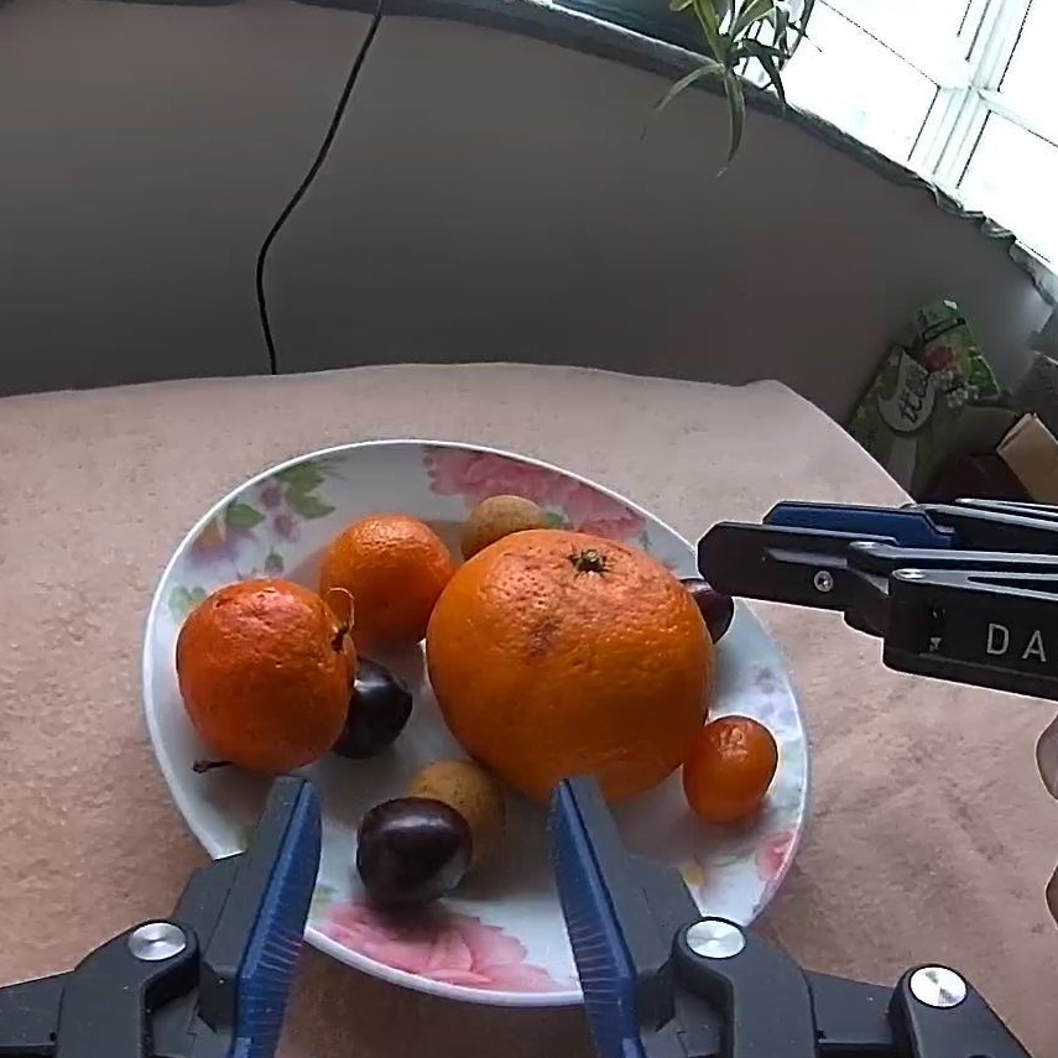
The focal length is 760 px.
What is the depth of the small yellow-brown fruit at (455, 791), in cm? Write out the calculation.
True size: about 2.3 cm
Edges: (428, 765), (501, 835)
Size in the image = sqrt((501 - 428)^2 + (835 - 765)^2) = 101 px
Distance from the camera = focal length * true size / size in the image = 760 * 2.3 / 101 = 17.3 cm
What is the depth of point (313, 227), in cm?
40.5
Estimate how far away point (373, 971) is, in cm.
12.9
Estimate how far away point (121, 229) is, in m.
0.357
